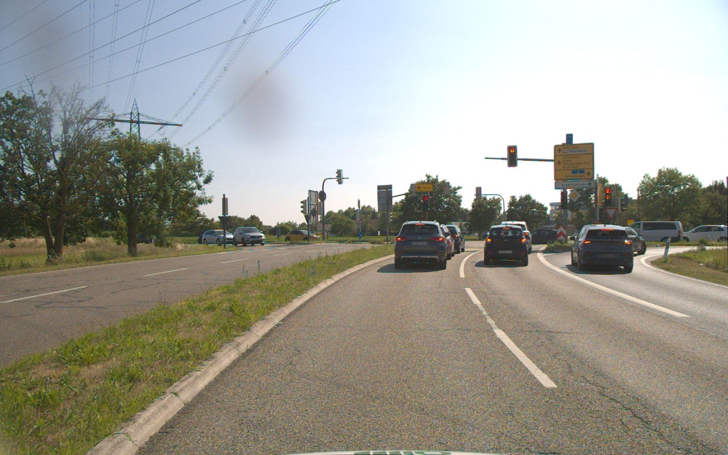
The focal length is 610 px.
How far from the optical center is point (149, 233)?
94.4 ft

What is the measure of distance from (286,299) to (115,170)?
21.0 metres

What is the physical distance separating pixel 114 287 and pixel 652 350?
443 inches

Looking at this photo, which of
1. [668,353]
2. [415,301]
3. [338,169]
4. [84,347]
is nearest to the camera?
[84,347]

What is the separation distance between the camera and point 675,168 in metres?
78.7

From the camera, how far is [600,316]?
1022cm

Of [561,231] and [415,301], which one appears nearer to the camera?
[415,301]

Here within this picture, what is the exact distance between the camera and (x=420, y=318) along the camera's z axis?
9800 millimetres

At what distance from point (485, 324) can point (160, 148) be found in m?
22.9

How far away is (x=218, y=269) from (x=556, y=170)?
27108mm

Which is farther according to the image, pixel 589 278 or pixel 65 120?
pixel 65 120

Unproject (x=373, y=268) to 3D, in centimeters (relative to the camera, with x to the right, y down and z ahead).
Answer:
(12, 142, 2028)

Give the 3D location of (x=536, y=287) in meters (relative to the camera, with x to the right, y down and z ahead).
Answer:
(3.99, 1.46, 14.68)

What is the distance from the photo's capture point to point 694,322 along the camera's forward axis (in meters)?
9.66

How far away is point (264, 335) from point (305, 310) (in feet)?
7.84

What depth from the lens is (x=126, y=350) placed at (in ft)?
20.7

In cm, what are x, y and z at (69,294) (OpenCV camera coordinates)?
(-618, 138, 1259)

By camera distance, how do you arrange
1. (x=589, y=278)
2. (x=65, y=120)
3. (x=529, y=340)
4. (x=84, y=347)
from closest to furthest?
1. (x=84, y=347)
2. (x=529, y=340)
3. (x=589, y=278)
4. (x=65, y=120)

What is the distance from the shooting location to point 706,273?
62.9ft

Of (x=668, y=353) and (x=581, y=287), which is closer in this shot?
(x=668, y=353)

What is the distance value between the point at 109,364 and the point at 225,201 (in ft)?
119

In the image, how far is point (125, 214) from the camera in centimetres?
3039

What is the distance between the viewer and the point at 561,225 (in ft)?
117
